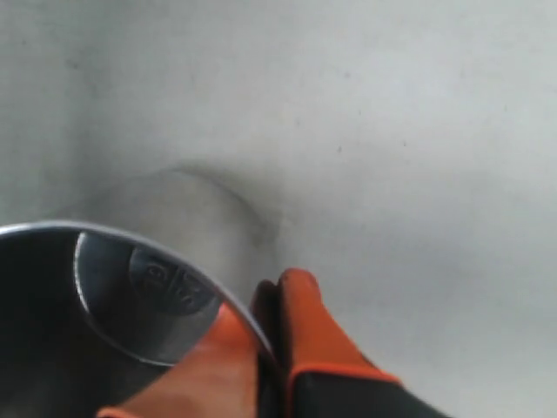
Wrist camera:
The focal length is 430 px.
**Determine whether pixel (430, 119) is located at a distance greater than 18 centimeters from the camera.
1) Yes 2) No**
2

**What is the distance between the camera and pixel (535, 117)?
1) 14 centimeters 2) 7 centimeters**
1

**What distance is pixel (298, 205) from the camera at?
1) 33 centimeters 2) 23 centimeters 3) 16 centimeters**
3

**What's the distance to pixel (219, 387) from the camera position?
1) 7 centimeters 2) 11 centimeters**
1

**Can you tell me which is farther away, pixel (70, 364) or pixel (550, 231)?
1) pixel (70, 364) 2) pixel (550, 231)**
2

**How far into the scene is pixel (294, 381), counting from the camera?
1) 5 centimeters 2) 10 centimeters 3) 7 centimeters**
3

